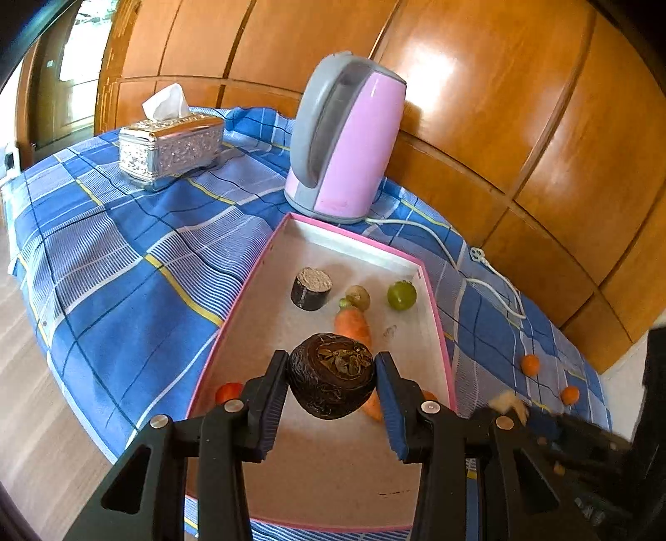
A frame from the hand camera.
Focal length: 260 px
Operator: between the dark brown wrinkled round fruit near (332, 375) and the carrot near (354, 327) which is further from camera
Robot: The carrot
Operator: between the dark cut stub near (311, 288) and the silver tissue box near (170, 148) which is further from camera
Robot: The silver tissue box
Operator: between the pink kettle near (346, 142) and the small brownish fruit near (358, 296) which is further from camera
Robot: The pink kettle
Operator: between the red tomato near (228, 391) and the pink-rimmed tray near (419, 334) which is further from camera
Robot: The pink-rimmed tray
